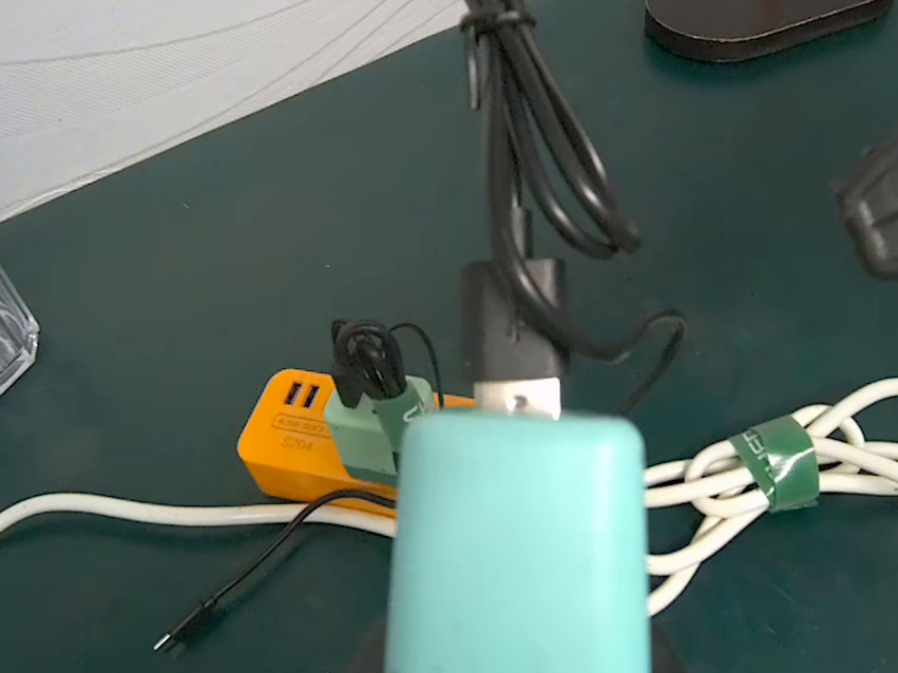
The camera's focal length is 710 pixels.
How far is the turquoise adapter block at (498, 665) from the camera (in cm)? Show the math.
Real span ≈ 2.7 cm
Edge pixels: (384, 665), (649, 665)
Apparent span = 649 − 384 = 265 px
Distance from the camera = focal length × real span ÷ apparent span = 710 × 2.7 ÷ 265 = 7.2 cm
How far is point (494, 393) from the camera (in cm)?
8.6
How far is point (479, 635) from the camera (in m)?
0.072
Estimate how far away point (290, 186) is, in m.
0.496
